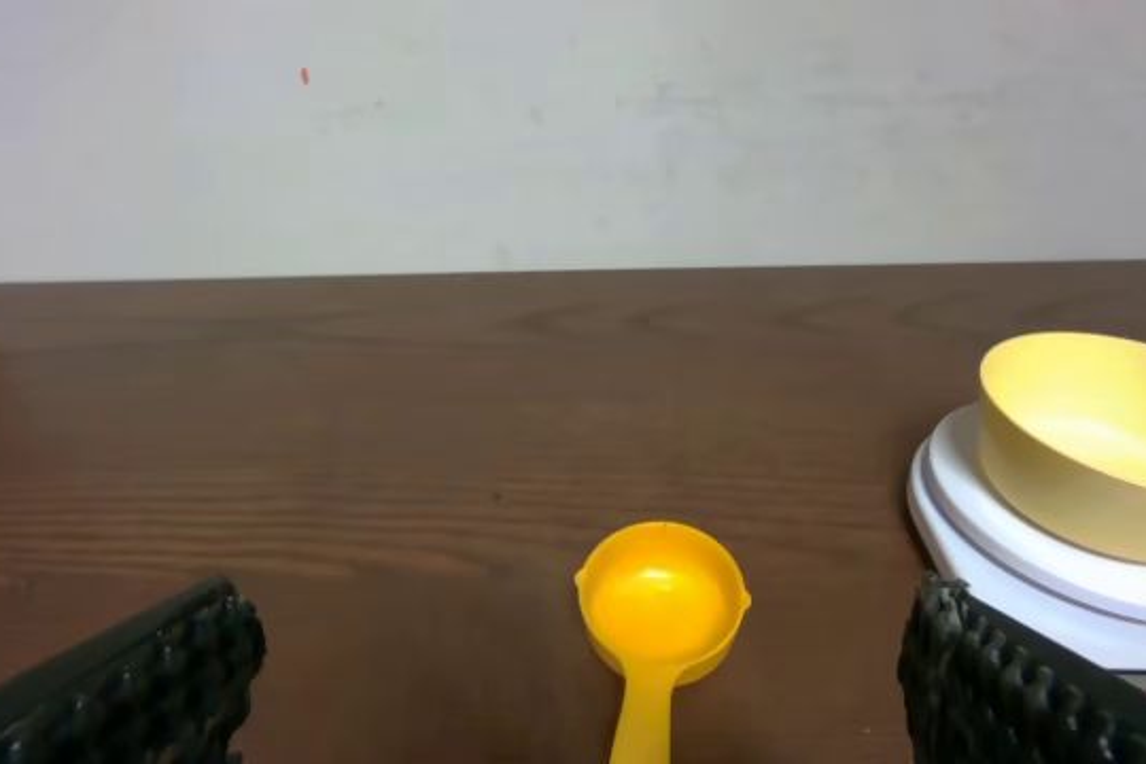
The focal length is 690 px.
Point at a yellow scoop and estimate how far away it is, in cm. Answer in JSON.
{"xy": [663, 597], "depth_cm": 29.0}
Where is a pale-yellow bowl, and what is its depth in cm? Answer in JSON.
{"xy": [1121, 423], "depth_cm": 32.6}
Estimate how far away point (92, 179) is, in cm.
55.3
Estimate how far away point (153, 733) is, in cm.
7.8
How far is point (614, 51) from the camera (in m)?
0.517
